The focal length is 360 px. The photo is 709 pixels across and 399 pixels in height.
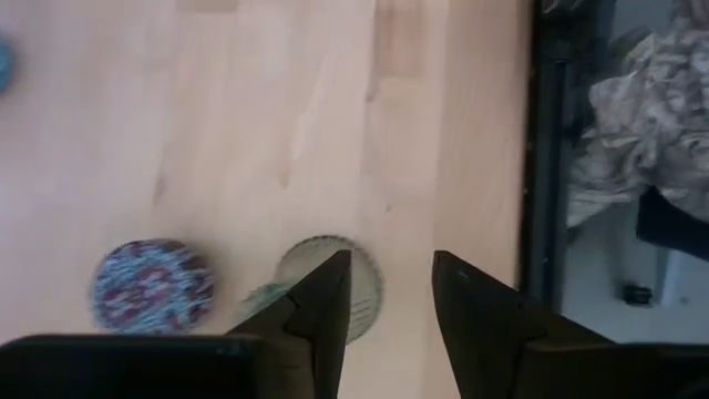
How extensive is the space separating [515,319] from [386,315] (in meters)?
0.164

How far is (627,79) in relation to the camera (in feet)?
0.599

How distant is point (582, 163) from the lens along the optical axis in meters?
0.206

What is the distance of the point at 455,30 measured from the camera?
225 mm

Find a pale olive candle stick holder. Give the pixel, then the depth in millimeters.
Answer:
(366,290), 223 millimeters

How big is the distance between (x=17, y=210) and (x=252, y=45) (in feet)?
0.681

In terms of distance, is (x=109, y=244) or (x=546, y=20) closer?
(x=546, y=20)

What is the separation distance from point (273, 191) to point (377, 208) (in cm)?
6.9

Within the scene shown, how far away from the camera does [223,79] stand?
242 mm

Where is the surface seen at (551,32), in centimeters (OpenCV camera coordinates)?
(11.5, -10.1, 21.1)

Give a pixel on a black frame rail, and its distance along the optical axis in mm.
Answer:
[545, 166], 208 mm

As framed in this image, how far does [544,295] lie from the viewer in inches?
8.08

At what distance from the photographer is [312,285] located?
0.079 metres

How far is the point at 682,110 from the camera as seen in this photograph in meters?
0.186

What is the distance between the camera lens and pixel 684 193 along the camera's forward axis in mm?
199

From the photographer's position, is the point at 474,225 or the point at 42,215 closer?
the point at 474,225

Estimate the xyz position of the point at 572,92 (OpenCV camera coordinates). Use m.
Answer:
(0.124, -0.064, 0.206)

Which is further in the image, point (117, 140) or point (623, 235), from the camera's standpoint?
point (117, 140)

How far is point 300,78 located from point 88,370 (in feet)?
0.733

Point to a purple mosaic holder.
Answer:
(151, 287)
